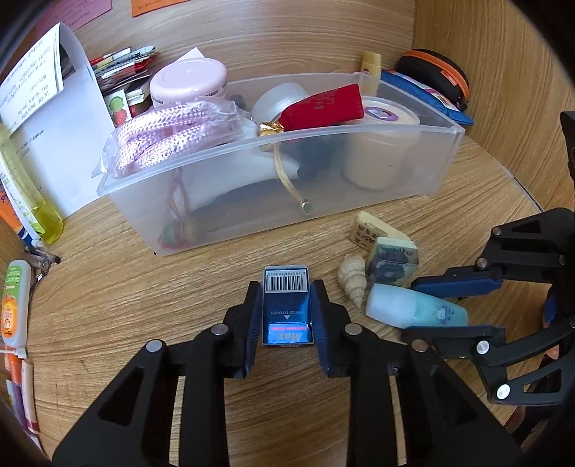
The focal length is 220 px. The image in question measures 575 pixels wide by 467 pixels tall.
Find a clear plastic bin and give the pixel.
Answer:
(446,158)

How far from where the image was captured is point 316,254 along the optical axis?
0.487 ft

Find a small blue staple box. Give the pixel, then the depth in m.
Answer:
[286,312], 0.116 m

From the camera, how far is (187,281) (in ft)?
0.45

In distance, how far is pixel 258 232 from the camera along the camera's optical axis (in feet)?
0.52

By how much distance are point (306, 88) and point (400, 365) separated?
268 mm

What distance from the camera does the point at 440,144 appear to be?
130 millimetres

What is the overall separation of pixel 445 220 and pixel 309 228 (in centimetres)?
12.8

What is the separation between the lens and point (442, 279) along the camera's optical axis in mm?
104

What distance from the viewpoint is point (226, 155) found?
10.0cm

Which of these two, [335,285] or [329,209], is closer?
[335,285]

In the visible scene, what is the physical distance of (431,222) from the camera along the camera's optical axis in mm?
163

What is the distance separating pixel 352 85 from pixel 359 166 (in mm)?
85

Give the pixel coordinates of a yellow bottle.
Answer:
[47, 219]

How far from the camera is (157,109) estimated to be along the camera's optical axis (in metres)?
0.08

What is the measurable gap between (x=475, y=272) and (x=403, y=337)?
0.06 m

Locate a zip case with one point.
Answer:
(438, 72)

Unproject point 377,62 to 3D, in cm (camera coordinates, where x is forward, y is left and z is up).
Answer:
(28.1, -15.9, 30.0)

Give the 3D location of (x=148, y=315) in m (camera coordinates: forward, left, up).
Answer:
(0.119, 0.093, -0.056)

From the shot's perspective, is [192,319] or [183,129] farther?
[192,319]

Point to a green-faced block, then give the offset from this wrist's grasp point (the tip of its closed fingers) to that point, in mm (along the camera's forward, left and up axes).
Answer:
(391, 260), offset (-22, -56, 20)

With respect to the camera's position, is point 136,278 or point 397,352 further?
point 136,278

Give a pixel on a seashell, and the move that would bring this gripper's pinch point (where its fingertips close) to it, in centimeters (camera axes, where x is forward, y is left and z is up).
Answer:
[354, 285], offset (-1.4, -3.7, 0.5)
